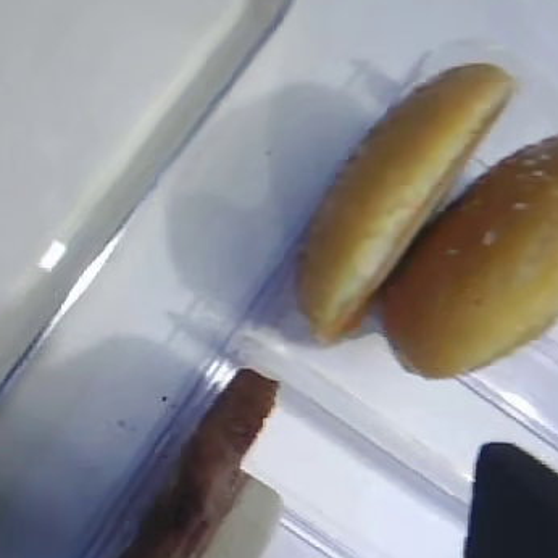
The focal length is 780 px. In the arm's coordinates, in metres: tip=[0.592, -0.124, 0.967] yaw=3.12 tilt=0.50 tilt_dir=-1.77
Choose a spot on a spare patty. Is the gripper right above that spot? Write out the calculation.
Spare patty: pixel (186, 518)
Spot straight below the gripper: (202, 448)
Offset right in the picture ≈ -0.005 m
Offset up in the picture ≈ -0.016 m
Picture right, in the arm's axes = (cos(yaw), sin(yaw)) = (cos(3.12), sin(3.12)) = (-1.000, 0.022)
Picture up, in the arm's axes = (-sin(yaw), cos(yaw)) = (-0.022, -1.000)
Move = offset right * picture right + offset up * picture up = -0.005 * (-1.000, 0.022) + (-0.016) * (-0.022, -1.000) = (0.005, 0.016) m
Target = tip + move = (0.592, -0.124) + (0.005, 0.016) = (0.597, -0.108) m
Distance to move = sqrt(0.005^2 + 0.016^2) = 0.017 m
Lined up (within 0.02 m)? 0.017 < 0.02, so yes
